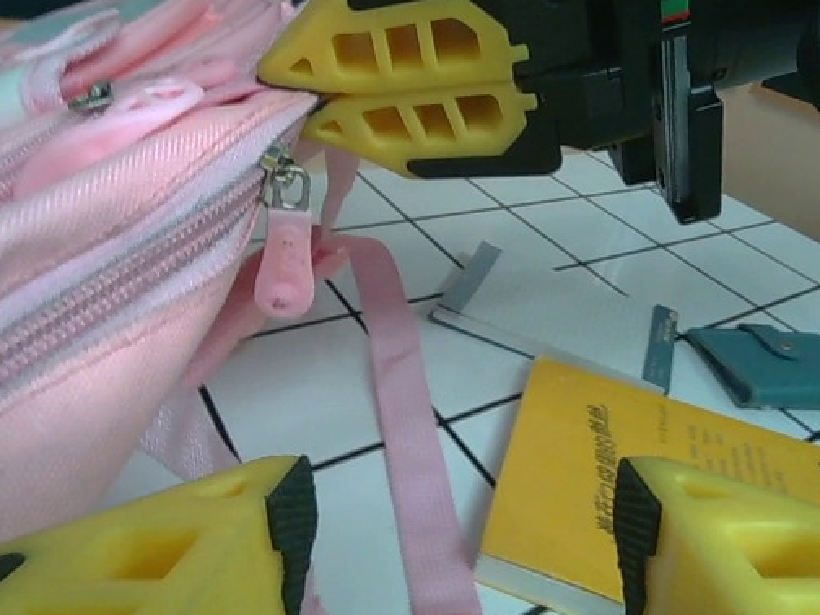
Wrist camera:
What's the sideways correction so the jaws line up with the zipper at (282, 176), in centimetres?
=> 4.0 to the left
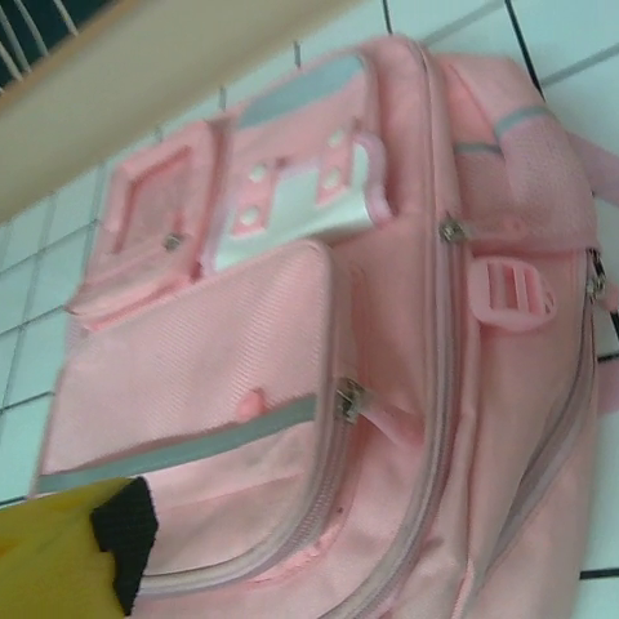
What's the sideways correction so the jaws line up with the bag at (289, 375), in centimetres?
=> 3.9 to the left
